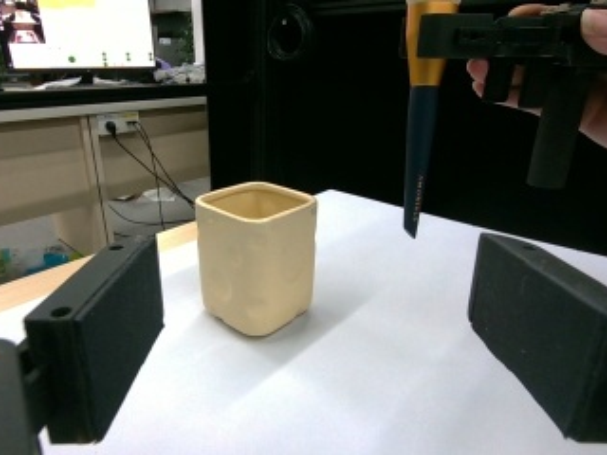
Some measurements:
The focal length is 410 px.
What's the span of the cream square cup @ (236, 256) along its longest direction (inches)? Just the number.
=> 5.4
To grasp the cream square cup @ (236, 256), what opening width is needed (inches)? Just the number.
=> 3.7
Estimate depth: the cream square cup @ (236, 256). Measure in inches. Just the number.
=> 12.2
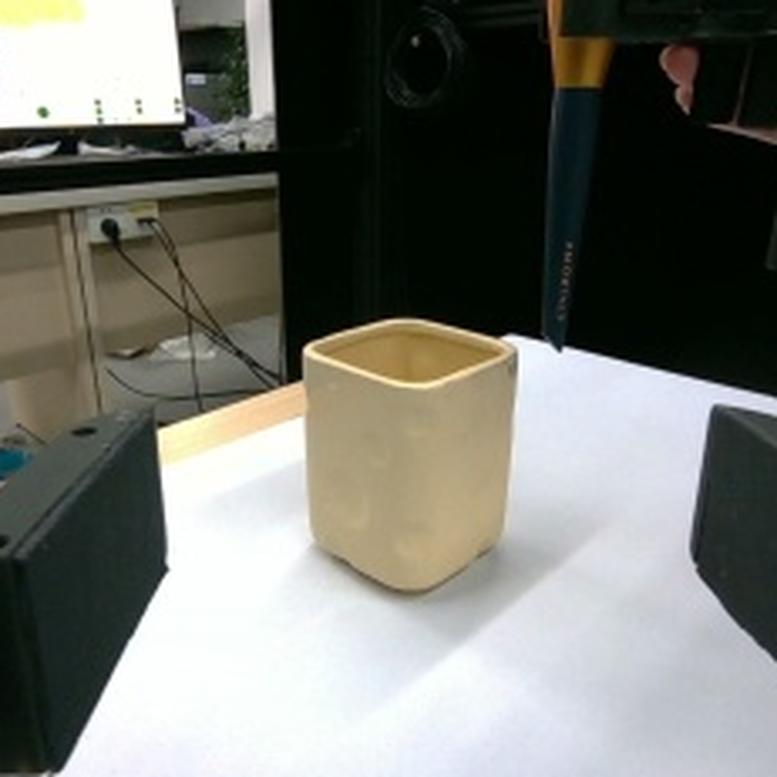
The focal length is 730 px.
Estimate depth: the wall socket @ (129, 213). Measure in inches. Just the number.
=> 60.2
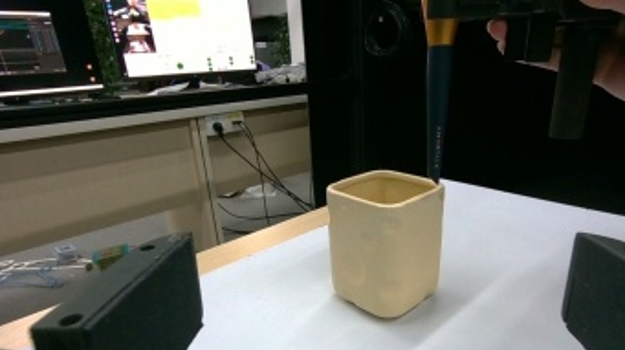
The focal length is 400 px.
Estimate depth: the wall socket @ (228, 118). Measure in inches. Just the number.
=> 60.5
